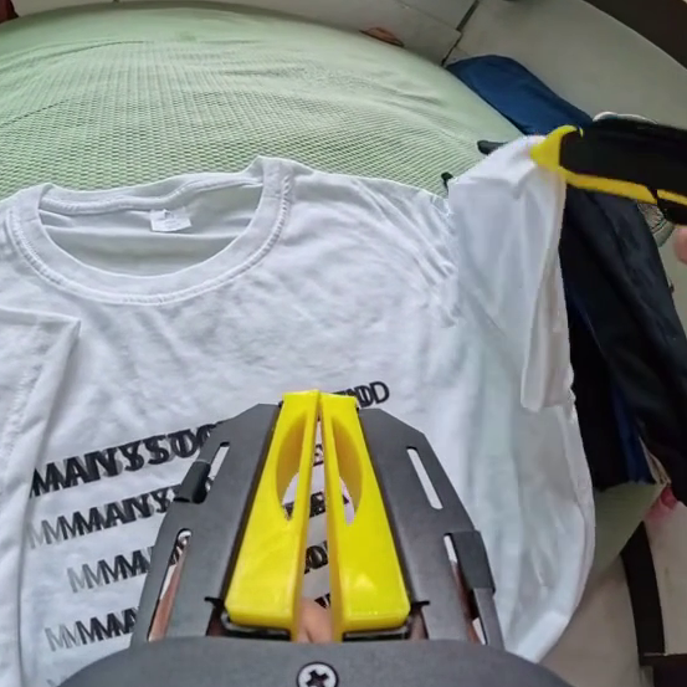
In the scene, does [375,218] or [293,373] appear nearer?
[293,373]

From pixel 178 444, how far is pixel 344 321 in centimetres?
13.6

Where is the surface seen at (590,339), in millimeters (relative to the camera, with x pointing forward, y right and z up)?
(272, 220, 13)

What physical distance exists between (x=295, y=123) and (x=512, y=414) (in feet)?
1.240

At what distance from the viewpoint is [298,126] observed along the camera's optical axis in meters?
0.368

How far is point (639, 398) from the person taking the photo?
215 millimetres

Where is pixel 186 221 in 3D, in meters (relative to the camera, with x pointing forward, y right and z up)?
(0.233, -0.110, 0.091)

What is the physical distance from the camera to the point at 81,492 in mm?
131

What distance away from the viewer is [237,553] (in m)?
0.064

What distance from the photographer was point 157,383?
17.4 centimetres

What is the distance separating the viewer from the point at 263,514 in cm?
7.4

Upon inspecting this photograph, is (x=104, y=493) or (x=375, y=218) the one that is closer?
(x=104, y=493)

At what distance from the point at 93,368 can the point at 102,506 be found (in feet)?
0.245

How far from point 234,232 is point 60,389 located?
157 millimetres

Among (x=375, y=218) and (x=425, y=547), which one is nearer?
(x=425, y=547)

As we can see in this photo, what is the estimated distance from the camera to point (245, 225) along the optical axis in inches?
10.09

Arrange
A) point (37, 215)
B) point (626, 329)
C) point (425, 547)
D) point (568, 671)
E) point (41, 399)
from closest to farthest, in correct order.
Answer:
point (425, 547), point (41, 399), point (37, 215), point (626, 329), point (568, 671)

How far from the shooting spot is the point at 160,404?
16.9 centimetres

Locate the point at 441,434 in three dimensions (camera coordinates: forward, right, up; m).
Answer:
(0.221, 0.066, -0.058)

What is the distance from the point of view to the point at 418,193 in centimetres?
36.5

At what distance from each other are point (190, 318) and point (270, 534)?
0.162 metres

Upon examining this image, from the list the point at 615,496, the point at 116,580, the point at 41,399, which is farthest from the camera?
the point at 615,496

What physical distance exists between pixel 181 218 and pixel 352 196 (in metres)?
0.157
